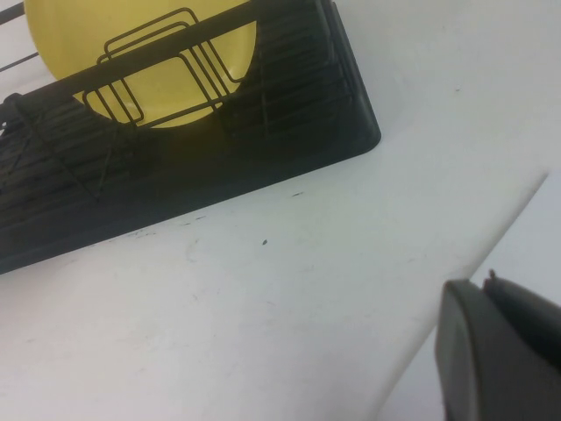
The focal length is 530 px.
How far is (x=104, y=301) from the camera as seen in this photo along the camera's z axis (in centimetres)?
37.2

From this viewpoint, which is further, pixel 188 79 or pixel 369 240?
pixel 188 79

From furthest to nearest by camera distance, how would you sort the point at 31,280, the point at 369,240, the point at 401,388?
the point at 31,280 > the point at 369,240 > the point at 401,388

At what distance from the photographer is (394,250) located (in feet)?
1.02

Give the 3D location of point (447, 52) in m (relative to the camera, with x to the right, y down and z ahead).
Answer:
(0.141, -0.133, 0.432)

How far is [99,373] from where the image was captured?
326mm

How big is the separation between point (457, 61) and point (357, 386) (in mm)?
280

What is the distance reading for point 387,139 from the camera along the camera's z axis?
383mm

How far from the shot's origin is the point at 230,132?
0.43m

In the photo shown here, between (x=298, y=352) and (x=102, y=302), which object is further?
(x=102, y=302)

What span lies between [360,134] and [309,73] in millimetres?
103

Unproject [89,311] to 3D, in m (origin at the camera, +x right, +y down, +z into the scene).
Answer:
(-0.128, 0.066, 0.370)

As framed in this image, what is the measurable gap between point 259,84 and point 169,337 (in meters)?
0.24

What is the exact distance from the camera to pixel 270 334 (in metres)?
0.30

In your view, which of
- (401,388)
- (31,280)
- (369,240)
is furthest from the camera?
(31,280)

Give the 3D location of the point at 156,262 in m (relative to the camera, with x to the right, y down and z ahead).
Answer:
(-0.084, 0.033, 0.380)

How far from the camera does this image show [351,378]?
26.1cm

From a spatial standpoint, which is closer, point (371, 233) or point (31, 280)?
point (371, 233)

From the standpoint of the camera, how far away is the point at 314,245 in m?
0.34

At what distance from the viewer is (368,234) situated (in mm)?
327

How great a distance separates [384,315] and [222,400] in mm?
96

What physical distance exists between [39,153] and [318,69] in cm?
28.2

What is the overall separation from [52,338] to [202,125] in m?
0.21
